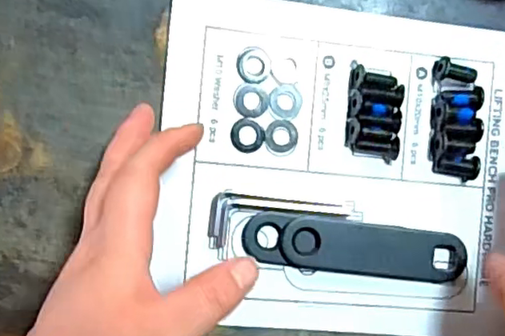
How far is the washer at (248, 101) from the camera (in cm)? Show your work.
Edges: (234, 101), (267, 101)
True size ≈ 1.9 cm
Apparent size = 267 - 234 = 33 px
Focal length ≈ 580 px
Depth = focal length * true size / apparent size = 580 * 1.9 / 33 = 33.4 cm
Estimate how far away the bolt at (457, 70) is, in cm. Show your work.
Edges: (432, 69), (477, 72)
True size ≈ 2.8 cm
Apparent size = sqrt((477 - 432)^2 + (72 - 69)^2) = 45 px
Depth = focal length * true size / apparent size = 580 * 2.8 / 45 = 36.1 cm
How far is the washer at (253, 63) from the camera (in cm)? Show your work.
Edges: (253, 47), (253, 83)
True size ≈ 2.1 cm
Apparent size = 83 - 47 = 36 px
Depth = focal length * true size / apparent size = 580 * 2.1 / 36 = 33.8 cm
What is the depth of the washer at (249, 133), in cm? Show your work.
Edges: (247, 118), (247, 153)
True size ≈ 2.0 cm
Apparent size = 153 - 118 = 35 px
Depth = focal length * true size / apparent size = 580 * 2.0 / 35 = 33.1 cm
